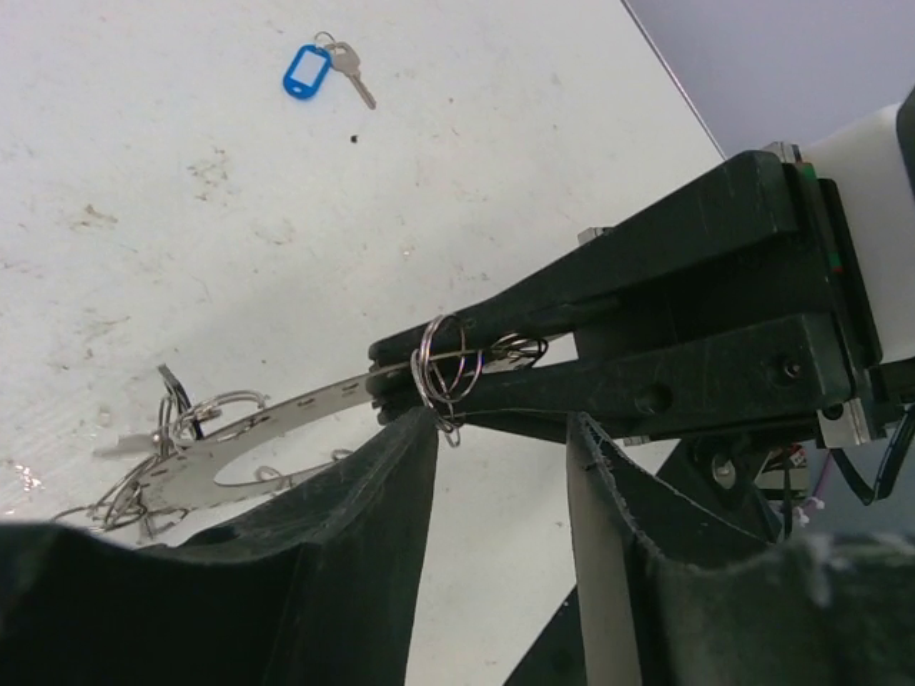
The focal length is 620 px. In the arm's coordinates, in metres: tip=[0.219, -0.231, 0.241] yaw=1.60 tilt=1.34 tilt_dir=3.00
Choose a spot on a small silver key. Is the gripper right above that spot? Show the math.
Small silver key: pixel (345, 60)
Spot straight below the gripper: (262, 519)
Error right in the image ≈ 0.002 m
Error up in the image ≈ 0.320 m
Image right, in the arm's axes = (cos(yaw), sin(yaw)) = (cos(1.60), sin(1.60)) = (-0.029, 1.000)
Image up, in the arm's axes = (-sin(yaw), cos(yaw)) = (-1.000, -0.029)
Move = error right * image right + error up * image up = 0.002 * (-0.029, 1.000) + 0.320 * (-1.000, -0.029) = (-0.320, -0.007) m
Target = tip + move = (0.219, -0.231) + (-0.320, -0.007) = (-0.101, -0.238) m
Distance to move = sqrt((-0.320)^2 + (-0.007)^2) = 0.320 m
Lined up (within 0.02 m)? 0.320 >= 0.02, so no
